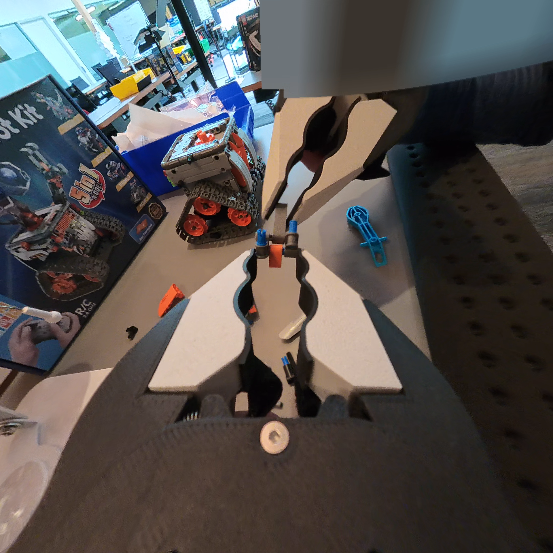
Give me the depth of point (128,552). Point (128,552) lies at roughly 36 mm from the camera.
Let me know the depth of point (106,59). From where the picture was taken, point (106,59) is about 4805 mm away.
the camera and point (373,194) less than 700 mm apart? yep
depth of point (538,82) From where the picture was taken, point (538,82) is about 219 mm away.
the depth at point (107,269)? The camera is separated from point (107,269) by 361 mm.
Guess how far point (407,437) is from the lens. The z-distance from the camera to point (407,437) is 53 mm.
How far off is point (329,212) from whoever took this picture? The camera is separated from point (329,212) by 320 mm.
